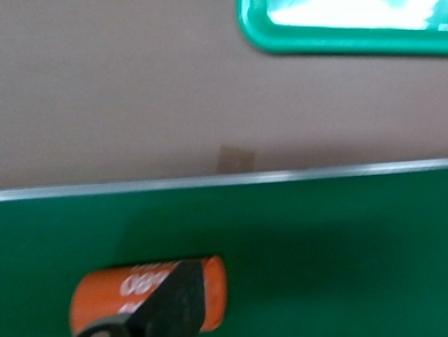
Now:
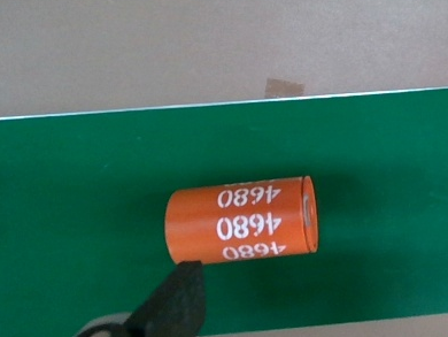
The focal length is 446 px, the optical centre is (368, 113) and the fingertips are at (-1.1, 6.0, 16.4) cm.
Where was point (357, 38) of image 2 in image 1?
[306, 109]
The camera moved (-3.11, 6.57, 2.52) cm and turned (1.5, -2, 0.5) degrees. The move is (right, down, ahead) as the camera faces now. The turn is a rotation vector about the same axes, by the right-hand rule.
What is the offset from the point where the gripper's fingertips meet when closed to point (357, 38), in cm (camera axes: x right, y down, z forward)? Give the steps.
Same point in image 1: (306, 109)
Lens distortion: small
With the camera's turn undone = (306, 109) rotated by (-1.5, 2, -0.5) degrees = (322, 121)
Shift in y = 121 - 38 = 83 px
Pixels from centre = 121 - 113 = 8 px
Depth = (focal length × move down - pixels from centre × move ahead) / shift = (446 × 6.57 - 8 × 2.52) / 83 = (2930.22 - 20.16) / 83 = 2910.06 / 83 = 35.1 cm
Right of the camera = (x - centre x) × depth / focal length = (357 - 368) × 35.1 / 446 = -0.9 cm
Down from the camera = (y - centre y) × depth / focal length = (38 - 113) × 35.1 / 446 = -5.9 cm
Offset = (right, down, depth) - fingertips = (-0.9, -5.9, 35.1) - (-1.1, 6.0, 16.4) = (0.2, -11.9, 18.7) cm
If I closed now, would that point be between the fingertips? no
